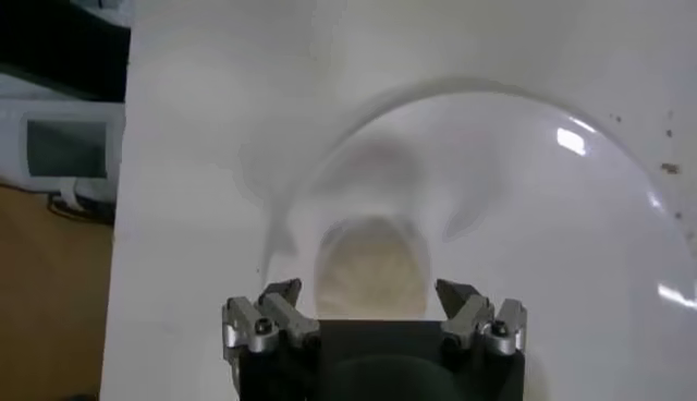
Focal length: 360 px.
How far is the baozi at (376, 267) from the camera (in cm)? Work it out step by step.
Actual size ≈ 8.8 cm
Edges: (316, 267), (429, 267)
Size in the image = 429 − 316 = 113 px
Depth = focal length × actual size / size in the image = 360 × 8.8 / 113 = 28.0 cm
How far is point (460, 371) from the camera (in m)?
0.135
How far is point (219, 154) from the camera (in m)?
0.284
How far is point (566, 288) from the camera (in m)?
0.280
